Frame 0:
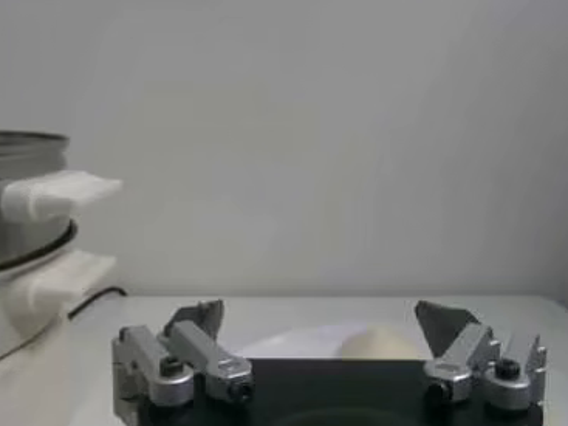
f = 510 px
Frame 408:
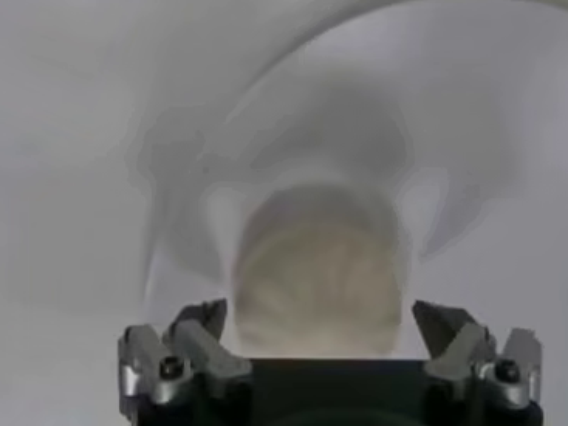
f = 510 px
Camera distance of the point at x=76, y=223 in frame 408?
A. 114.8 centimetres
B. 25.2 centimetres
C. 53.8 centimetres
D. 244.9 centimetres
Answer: B
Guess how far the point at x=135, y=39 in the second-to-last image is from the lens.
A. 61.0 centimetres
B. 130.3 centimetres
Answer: A
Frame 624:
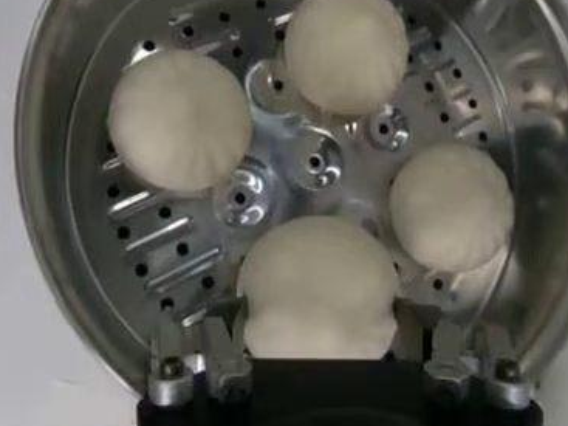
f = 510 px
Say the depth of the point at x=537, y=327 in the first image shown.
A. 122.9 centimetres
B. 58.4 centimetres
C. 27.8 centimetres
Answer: B
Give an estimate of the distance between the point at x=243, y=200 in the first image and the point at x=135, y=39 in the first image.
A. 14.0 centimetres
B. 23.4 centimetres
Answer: B
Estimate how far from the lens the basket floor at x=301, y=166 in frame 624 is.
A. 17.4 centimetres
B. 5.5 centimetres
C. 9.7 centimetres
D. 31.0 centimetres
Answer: D
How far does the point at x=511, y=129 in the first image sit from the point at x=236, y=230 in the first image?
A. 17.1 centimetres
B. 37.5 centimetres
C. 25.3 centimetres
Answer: B
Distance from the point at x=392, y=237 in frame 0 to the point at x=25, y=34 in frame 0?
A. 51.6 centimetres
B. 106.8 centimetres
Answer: A
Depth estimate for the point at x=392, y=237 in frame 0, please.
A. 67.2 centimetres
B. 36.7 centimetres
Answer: A
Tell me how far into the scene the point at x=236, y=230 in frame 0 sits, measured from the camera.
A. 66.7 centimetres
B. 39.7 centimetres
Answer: A
